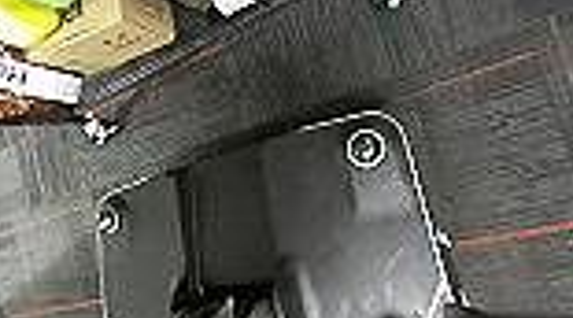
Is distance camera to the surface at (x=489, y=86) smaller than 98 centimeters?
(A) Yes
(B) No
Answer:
(A)
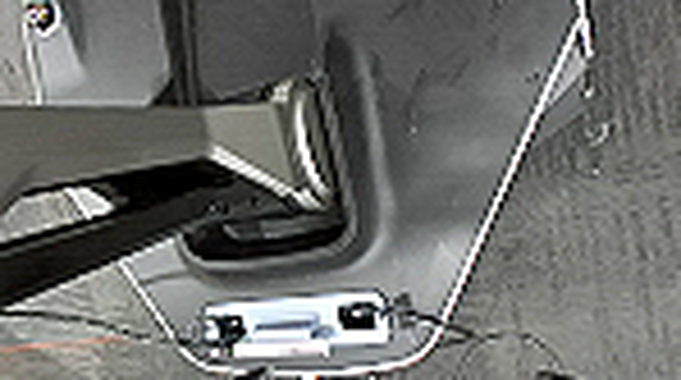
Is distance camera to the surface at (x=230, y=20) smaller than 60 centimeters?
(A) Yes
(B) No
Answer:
(A)
